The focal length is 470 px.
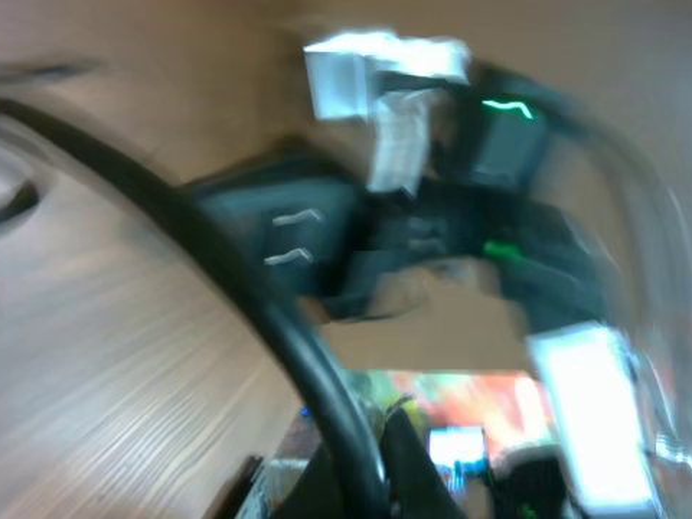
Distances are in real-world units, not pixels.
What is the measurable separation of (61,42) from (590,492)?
0.505m

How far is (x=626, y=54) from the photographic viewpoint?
2.498 ft

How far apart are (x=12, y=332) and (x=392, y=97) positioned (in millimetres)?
274

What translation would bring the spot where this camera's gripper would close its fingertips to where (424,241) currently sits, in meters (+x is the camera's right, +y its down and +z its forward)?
(0.037, -0.044, 0.154)

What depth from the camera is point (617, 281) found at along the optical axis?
2.826ft

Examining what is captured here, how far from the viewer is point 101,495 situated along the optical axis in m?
0.383

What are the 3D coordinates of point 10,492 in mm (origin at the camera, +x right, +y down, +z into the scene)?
(-211, 147, 306)

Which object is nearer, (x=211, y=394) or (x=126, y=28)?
(x=126, y=28)

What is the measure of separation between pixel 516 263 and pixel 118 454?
1.178ft

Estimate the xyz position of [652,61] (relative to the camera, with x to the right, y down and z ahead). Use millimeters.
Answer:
(521, -337, 754)

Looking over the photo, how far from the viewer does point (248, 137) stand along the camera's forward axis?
0.625m

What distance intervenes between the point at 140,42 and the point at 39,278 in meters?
0.219

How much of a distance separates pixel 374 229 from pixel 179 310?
1.048 ft

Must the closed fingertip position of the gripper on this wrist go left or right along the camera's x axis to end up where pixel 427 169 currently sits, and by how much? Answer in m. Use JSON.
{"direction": "right", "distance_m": 0.039}

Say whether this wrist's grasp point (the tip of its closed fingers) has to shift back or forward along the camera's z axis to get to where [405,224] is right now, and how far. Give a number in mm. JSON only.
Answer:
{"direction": "forward", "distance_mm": 146}

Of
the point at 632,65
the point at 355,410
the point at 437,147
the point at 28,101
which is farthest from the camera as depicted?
the point at 632,65

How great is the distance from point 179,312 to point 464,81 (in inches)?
14.45

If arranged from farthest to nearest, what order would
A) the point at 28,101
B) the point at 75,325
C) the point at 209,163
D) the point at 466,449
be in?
1. the point at 466,449
2. the point at 209,163
3. the point at 75,325
4. the point at 28,101

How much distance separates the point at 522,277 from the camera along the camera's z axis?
25.8cm

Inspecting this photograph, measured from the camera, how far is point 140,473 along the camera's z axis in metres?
0.430

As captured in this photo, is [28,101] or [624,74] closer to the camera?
[28,101]

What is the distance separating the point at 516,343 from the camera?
91.8 cm

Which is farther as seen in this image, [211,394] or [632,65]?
[632,65]

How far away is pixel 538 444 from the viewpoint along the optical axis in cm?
42.4

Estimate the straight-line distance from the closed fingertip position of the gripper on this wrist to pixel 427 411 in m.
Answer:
2.677

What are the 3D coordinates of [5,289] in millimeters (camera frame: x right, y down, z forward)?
(-208, 18, 299)

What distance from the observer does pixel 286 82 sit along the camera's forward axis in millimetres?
753
